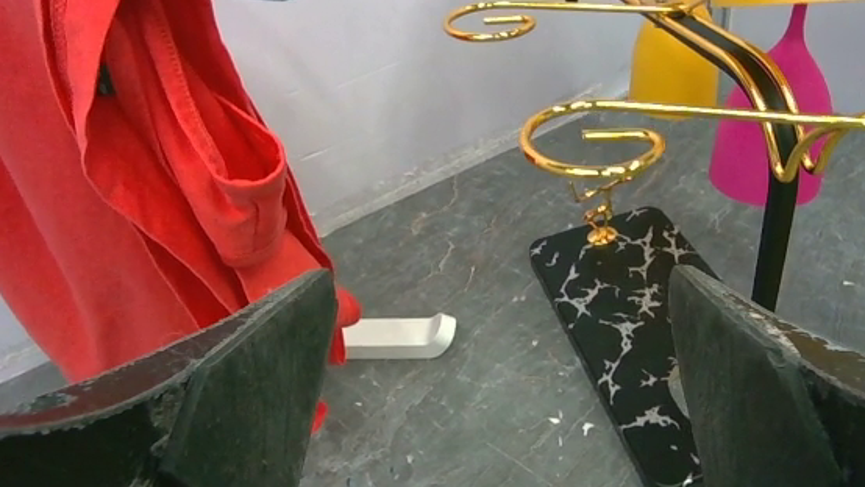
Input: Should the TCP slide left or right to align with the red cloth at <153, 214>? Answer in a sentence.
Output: For the red cloth at <153, 214>, it's left.
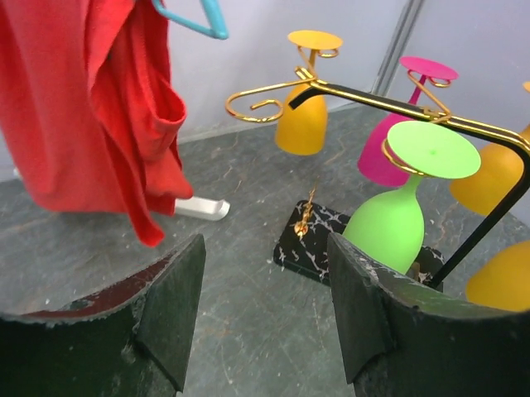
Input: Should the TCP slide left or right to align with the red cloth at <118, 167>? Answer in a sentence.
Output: For the red cloth at <118, 167>, it's left.
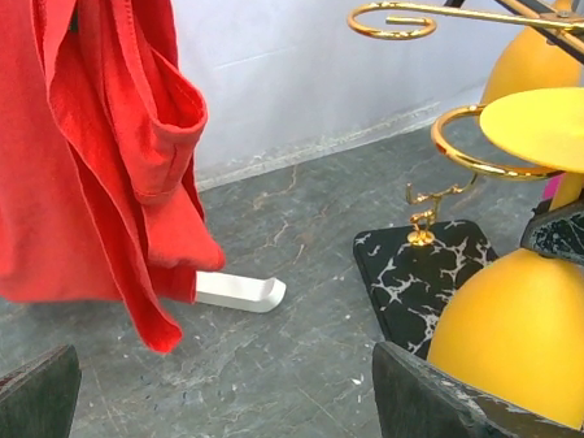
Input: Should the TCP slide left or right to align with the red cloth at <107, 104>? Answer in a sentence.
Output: For the red cloth at <107, 104>, it's left.
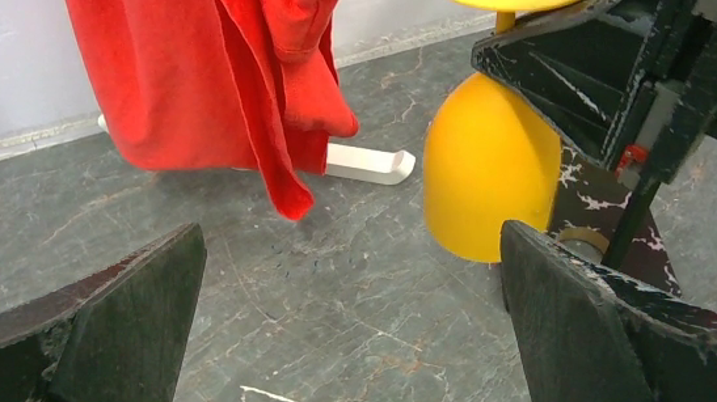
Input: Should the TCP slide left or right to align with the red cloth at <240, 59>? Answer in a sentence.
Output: For the red cloth at <240, 59>, it's left.
